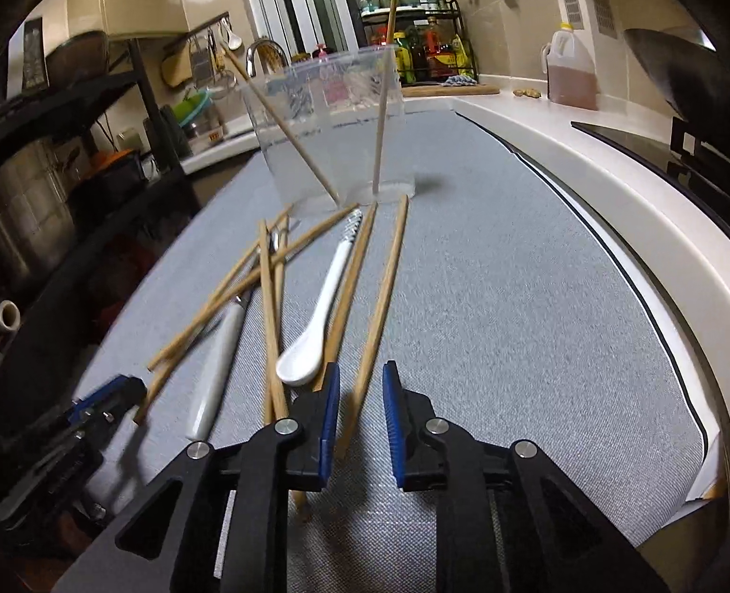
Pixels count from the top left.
closer to camera: the spot at pixel column 376, row 77 or the spot at pixel column 452, row 156?

spot at pixel column 376, row 77

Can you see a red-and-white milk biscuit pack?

No.

I'm checking: the chopstick at column 379, row 304 further than 34cm from the camera?

No.

Is there a white spoon in view?

Yes.

